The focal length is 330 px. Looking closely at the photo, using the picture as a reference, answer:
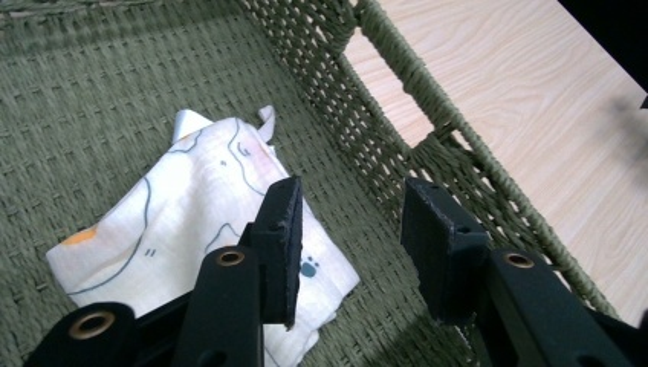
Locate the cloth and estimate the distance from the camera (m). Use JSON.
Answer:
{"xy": [176, 222], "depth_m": 0.197}

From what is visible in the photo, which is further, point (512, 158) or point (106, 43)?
point (512, 158)

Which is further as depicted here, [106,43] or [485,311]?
[106,43]

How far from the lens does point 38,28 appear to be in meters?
0.239

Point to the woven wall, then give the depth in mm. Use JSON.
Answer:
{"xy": [427, 144], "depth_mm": 190}

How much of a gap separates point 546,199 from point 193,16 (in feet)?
1.247

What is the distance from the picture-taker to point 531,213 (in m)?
0.157

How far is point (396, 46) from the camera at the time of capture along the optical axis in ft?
0.592

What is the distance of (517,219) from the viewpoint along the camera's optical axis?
164mm

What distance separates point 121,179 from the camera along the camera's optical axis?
21.6 cm

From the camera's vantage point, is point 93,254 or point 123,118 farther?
point 123,118

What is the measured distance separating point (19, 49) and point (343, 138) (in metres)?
0.237

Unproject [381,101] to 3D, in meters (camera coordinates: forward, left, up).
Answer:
(0.318, -0.057, 0.078)

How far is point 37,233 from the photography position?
0.626ft

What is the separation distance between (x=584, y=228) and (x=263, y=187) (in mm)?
330

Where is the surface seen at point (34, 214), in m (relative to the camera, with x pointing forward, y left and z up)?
(0.194, 0.170, -0.019)

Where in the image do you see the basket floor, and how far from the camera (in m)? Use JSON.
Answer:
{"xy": [92, 98], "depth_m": 0.231}

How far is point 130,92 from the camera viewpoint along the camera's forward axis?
241 millimetres

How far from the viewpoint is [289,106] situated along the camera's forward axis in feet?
0.908

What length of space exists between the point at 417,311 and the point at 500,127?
22.9 centimetres
